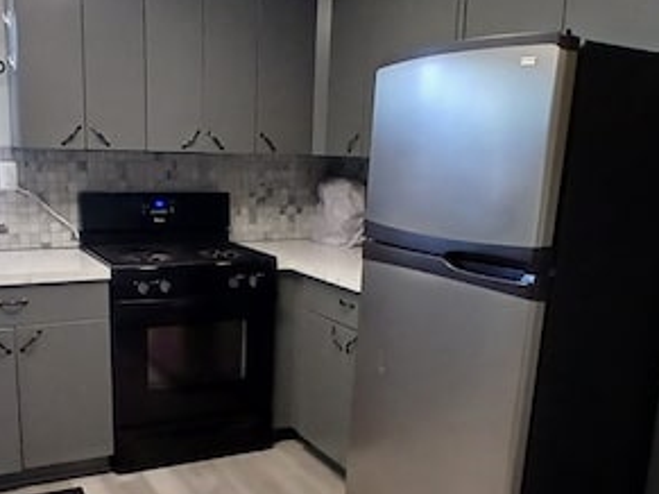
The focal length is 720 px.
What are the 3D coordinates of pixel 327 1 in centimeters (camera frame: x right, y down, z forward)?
(-3, -119, 365)

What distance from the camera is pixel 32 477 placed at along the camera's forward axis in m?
2.80

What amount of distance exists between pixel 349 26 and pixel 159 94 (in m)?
0.95

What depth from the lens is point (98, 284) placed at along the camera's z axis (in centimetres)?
281

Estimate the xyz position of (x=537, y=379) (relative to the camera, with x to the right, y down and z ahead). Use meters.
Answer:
(0.52, 0.34, 1.87)

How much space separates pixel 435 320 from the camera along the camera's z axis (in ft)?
6.80

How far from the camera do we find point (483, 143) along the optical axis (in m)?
1.91

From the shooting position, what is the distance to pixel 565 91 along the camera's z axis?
5.85 ft

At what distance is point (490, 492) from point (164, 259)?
1682 millimetres

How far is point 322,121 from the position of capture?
3648mm

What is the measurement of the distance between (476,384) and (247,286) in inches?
55.9

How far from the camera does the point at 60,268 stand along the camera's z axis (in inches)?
110

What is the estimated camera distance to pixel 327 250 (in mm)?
3630

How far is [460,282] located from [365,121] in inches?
59.5

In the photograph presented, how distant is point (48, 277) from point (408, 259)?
56.6 inches

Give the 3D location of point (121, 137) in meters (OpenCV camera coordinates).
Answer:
(-0.93, -0.48, 3.12)

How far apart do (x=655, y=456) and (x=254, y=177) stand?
2.30 m

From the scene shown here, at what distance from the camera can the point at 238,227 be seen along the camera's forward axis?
3.74 m
